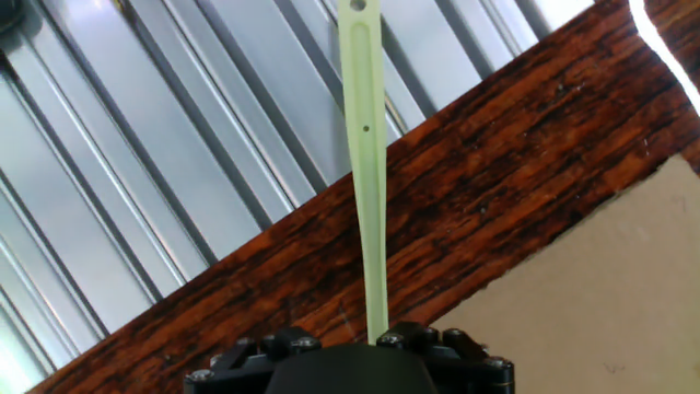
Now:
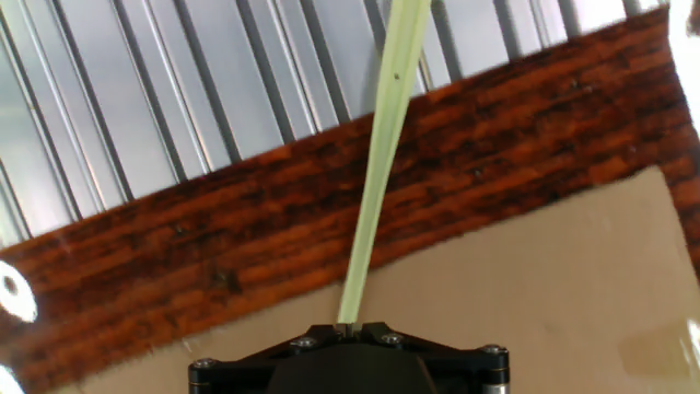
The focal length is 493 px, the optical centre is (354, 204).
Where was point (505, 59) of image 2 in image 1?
[478, 80]
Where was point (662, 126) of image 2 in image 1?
[668, 109]
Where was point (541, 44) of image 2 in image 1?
[512, 53]
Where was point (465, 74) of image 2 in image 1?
[439, 107]
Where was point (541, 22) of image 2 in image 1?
[505, 29]
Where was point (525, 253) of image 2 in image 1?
[561, 285]
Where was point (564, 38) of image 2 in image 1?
[535, 40]
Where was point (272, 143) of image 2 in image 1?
[250, 236]
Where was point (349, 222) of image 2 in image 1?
[355, 300]
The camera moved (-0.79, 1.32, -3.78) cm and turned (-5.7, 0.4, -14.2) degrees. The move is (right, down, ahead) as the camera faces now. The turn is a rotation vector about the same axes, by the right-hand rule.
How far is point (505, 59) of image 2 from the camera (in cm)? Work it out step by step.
Same point in image 1: (478, 80)
Lens distortion: small
Corrected for the turn = (478, 80) rotated by (5.7, -0.4, 14.2) degrees = (511, 62)
Shift in x = 511 - 505 = 6 px, too small to triangulate
Depth by eye ≈ 30.6 cm
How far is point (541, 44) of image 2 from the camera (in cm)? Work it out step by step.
Same point in image 1: (512, 53)
Lens distortion: small
Corrected for the turn = (512, 53) rotated by (5.7, -0.4, 14.2) degrees = (553, 44)
Shift in x = 553 - 541 = 12 px
Pixels from centre = 553 - 354 = 199 px
Depth = (focal length · move right - pixels from centre · move ahead) / shift = (493 · (-0.79) - 199 · (-3.78)) / 12 = (-389.47 - (-752.22)) / 12 = 362.75 / 12 = 30.2 cm
